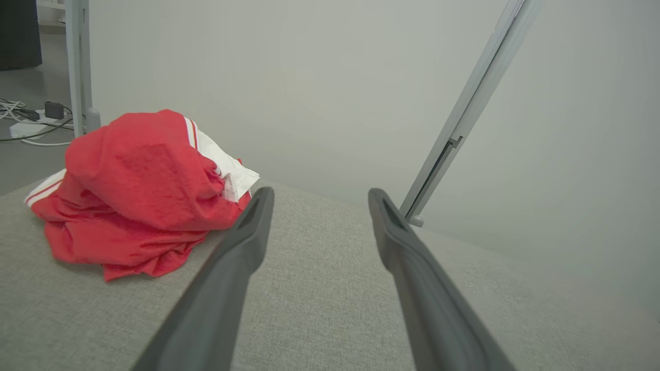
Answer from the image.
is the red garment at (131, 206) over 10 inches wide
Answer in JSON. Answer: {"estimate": false}
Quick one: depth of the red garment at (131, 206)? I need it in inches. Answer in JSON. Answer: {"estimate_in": 7.9}
